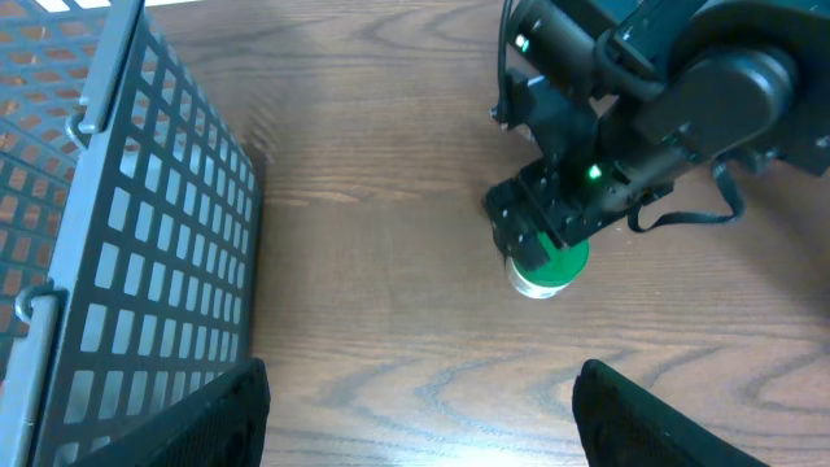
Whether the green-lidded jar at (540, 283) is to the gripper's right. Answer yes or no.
Yes

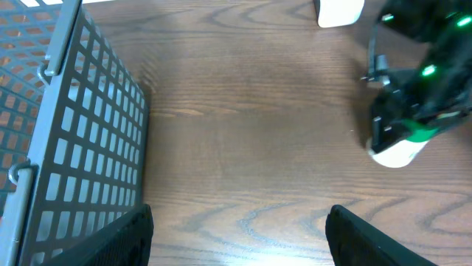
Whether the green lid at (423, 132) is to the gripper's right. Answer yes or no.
Yes

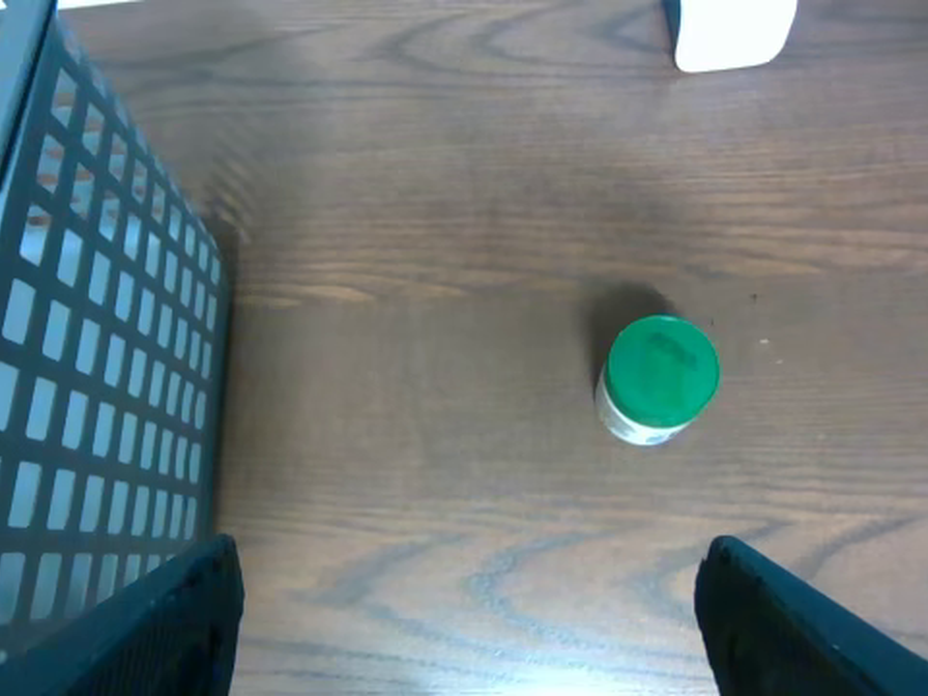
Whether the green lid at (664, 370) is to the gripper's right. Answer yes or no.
Yes

